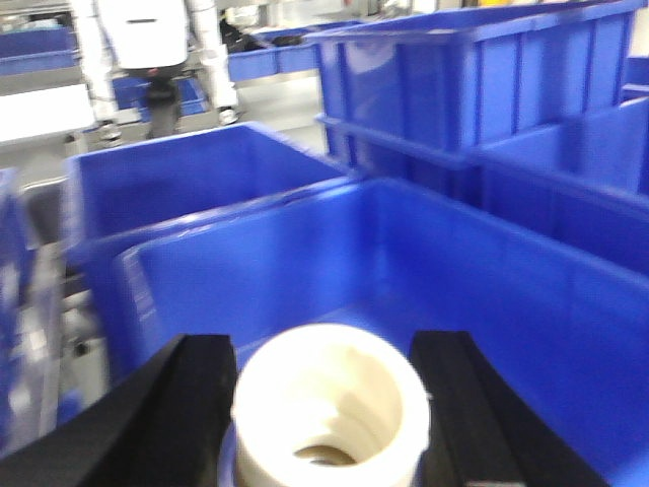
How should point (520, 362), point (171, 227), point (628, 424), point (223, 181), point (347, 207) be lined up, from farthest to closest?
point (223, 181) > point (347, 207) > point (171, 227) > point (520, 362) > point (628, 424)

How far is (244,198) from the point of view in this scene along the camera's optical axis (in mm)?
994

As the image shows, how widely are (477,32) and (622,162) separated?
374mm

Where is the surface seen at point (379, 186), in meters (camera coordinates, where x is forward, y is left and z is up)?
(0.631, -0.084, 0.044)

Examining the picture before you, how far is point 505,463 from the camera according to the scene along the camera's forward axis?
7.3cm

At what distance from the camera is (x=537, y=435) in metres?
0.08

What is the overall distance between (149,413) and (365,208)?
1.833 ft

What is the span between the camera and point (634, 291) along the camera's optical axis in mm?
355

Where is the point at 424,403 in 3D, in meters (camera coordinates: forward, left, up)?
(0.091, -0.020, -0.033)

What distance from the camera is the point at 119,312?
0.55m

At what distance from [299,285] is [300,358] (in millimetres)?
501

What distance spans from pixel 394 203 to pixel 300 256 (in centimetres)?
13.4

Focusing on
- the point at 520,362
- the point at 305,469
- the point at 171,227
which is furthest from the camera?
the point at 171,227

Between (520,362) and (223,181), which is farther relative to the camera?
(223,181)

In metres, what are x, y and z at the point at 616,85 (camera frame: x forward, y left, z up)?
(0.748, -0.450, 0.202)

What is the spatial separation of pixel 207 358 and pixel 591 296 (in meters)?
0.37

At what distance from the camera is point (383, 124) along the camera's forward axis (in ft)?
2.62

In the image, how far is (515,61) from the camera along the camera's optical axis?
0.64 metres

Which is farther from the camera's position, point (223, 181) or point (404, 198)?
point (223, 181)

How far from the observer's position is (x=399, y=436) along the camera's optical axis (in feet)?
0.29

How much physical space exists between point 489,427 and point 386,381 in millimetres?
24

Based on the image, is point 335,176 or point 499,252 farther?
point 335,176

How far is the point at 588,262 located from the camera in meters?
0.39
